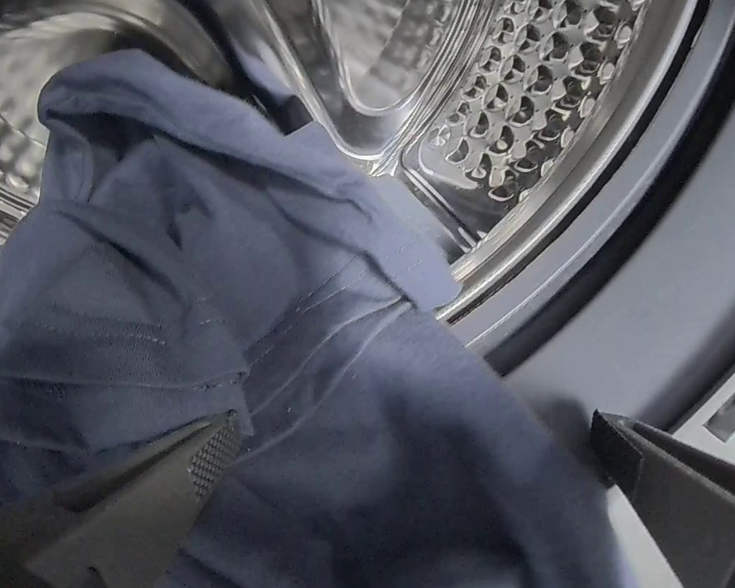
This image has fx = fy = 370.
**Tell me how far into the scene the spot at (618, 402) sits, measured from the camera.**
92 millimeters

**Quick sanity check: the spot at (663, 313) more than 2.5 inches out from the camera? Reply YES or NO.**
YES

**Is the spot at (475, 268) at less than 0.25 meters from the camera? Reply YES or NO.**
YES

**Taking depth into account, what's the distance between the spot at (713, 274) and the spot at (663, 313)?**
19 millimeters

